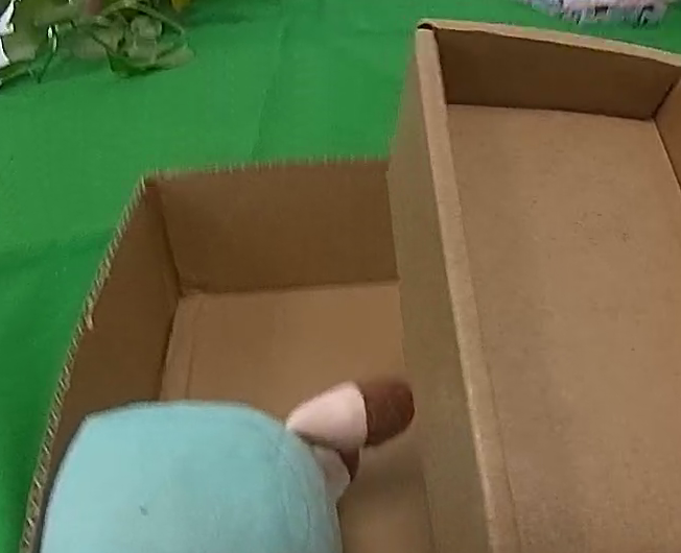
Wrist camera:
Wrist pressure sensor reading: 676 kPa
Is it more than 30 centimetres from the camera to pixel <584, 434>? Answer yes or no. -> no
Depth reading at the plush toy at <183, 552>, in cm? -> 14.2
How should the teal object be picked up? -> Gently, with a light, wide grip.
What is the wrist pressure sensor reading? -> 676 kPa
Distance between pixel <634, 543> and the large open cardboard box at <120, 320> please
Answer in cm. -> 22.2
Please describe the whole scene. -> Two open brown cardboard boxes sit side by side on a green cloth. A soft-looking teal object with a pink and brown part is in the foreground, over the left box. Some leafy greenery lies at the top left, and part of a pale patterned item shows at the top right.
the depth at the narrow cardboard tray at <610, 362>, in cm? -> 14.5
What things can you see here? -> There are two open cardboard boxes, a soft teal, pink and brown object, some leafy greenery and a pale patterned item on a green cloth.
